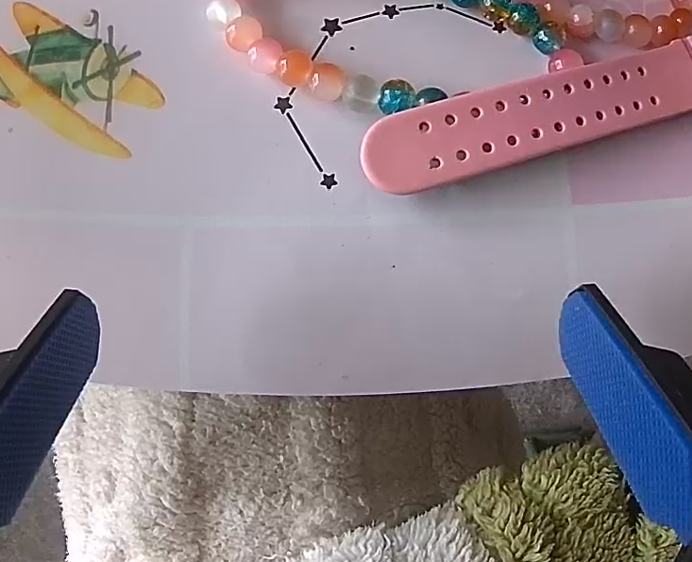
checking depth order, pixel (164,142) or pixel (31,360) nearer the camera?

pixel (31,360)

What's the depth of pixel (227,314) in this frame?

14.1 centimetres

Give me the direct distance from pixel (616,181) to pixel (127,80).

13.9 centimetres

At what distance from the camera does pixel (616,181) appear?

14.5 centimetres

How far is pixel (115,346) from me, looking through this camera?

13.9 centimetres

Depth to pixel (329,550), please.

16.6 centimetres

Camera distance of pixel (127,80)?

14.8 centimetres

